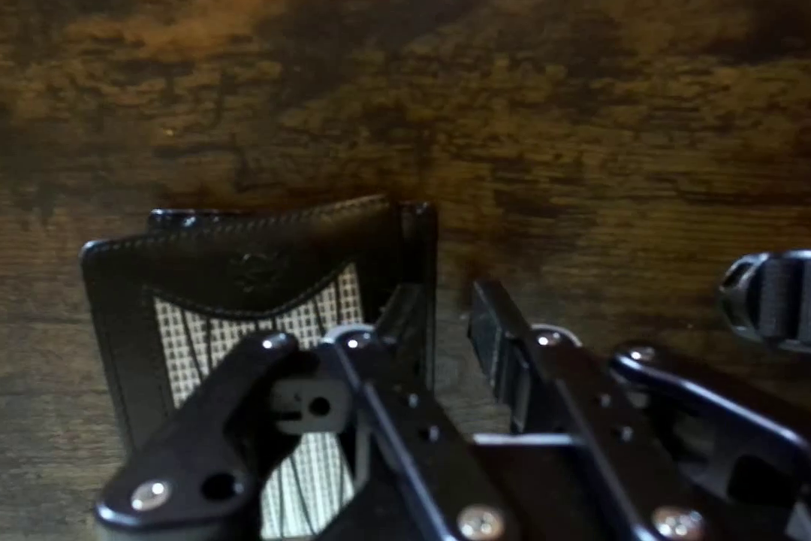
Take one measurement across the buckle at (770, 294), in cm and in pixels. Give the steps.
Real size ~ 2.4 cm
Edges: (770, 252), (770, 346)
Apparent size = 346 - 252 = 94 px
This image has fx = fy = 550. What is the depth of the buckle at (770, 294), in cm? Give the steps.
Distance = focal length * real size / apparent size = 550 * 2.4 / 94 = 14.0 cm
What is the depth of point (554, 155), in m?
0.167
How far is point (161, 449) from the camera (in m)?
0.090
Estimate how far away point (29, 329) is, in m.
0.190
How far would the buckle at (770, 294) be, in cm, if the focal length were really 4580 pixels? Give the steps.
Distance = focal length * real size / apparent size = 4580 * 2.4 / 94 = 116.9 cm
